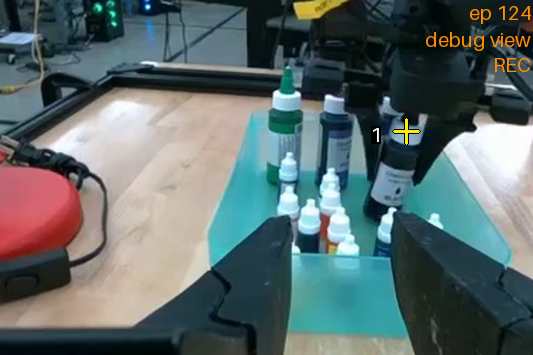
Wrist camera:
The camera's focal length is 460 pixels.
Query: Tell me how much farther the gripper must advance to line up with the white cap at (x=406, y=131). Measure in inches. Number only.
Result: 9.5
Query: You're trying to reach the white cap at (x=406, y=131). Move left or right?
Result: right
